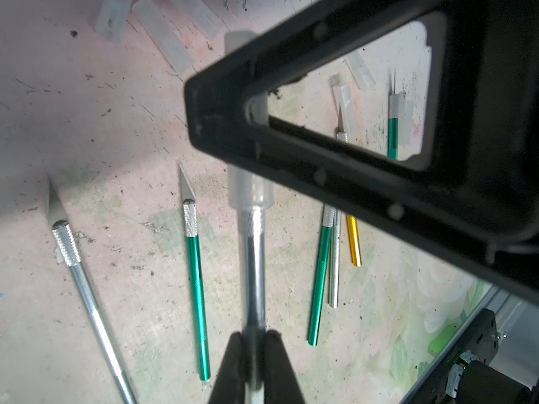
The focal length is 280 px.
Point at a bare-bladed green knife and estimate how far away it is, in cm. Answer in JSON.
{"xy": [189, 200], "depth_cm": 17.4}
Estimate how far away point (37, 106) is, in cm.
13.8
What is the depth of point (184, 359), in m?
0.19
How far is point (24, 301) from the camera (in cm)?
14.2
